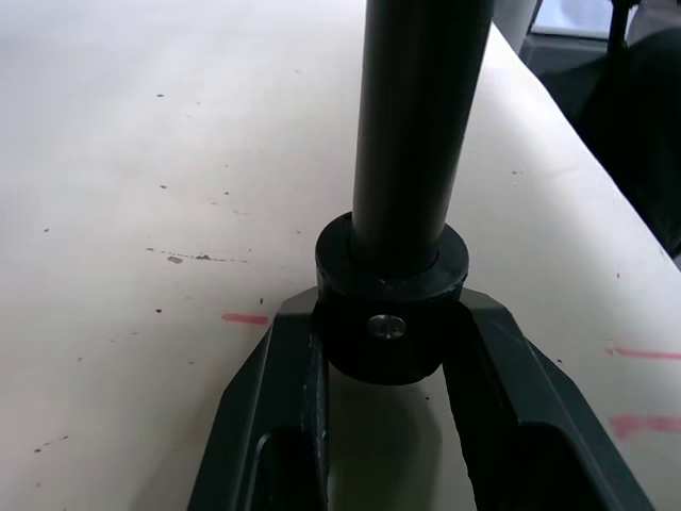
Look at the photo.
Range to pixel column 490, row 311 in centimetres? 7.4 centimeters
Range to pixel column 409, row 475 in centimetres? 8.4 centimeters
Range to pixel column 628, row 476 in centimetres? 5.4 centimeters
Range to pixel column 72, row 366 in centimetres? 9.6 centimeters
